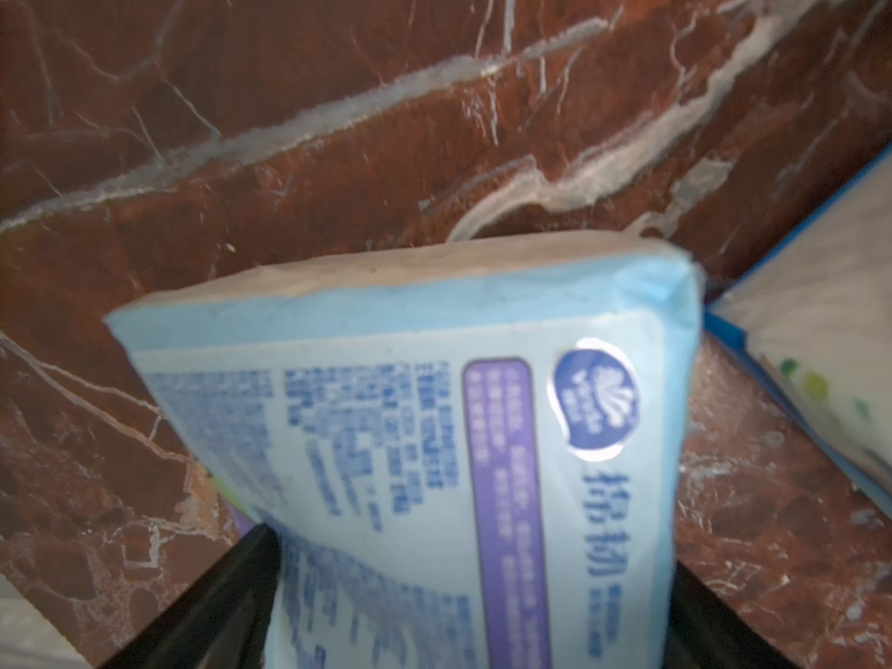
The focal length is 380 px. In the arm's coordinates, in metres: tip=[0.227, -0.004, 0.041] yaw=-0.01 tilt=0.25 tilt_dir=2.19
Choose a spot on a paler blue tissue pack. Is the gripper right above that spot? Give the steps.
Paler blue tissue pack: pixel (432, 407)
Spot straight below the gripper: (469, 463)
Error right in the image ≈ 0.002 m
Error up in the image ≈ 0.049 m
Image right, in the arm's axes = (cos(yaw), sin(yaw)) = (cos(-0.01), sin(-0.01)) = (1.000, -0.010)
Image up, in the arm's axes = (-sin(yaw), cos(yaw)) = (0.010, 1.000)
Move = error right · image right + error up · image up = 0.002 · (1.000, -0.010) + 0.049 · (0.010, 1.000) = (0.002, 0.049) m
Target = tip + move = (0.227, -0.004) + (0.002, 0.049) = (0.229, 0.045) m
Distance to move = √(0.002² + 0.049²) = 0.049 m
Lined up (within 0.02 m)? 0.049 ≥ 0.02, so no
